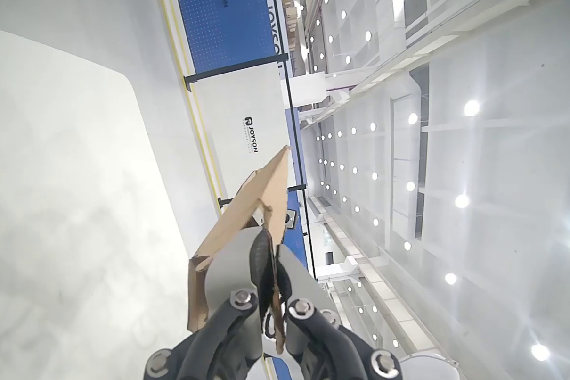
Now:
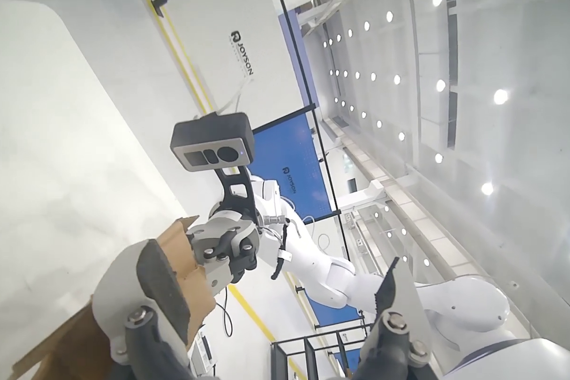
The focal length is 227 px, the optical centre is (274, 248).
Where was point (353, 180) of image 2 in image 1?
[330, 253]
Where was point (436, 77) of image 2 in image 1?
[407, 179]
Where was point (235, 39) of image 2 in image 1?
[248, 123]
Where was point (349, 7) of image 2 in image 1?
[341, 114]
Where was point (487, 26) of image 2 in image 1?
[452, 145]
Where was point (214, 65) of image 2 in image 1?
[225, 138]
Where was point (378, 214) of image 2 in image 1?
[351, 288]
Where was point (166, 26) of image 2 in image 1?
[191, 99]
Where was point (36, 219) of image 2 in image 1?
[80, 243]
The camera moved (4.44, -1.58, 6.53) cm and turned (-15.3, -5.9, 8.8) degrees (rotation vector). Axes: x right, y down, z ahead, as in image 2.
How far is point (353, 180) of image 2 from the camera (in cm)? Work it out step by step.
Same point in image 1: (330, 253)
Lens distortion: small
With the camera's turn undone = (330, 253) rotated by (15.3, 5.9, -8.8) degrees = (353, 179)
Parallax in y = 179 - 180 = -1 px, too small to triangulate
Depth ≈ 693.5 cm
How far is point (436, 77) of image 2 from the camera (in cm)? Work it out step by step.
Same point in image 1: (407, 179)
Lens distortion: too large to triangulate
Depth ≈ 423.0 cm
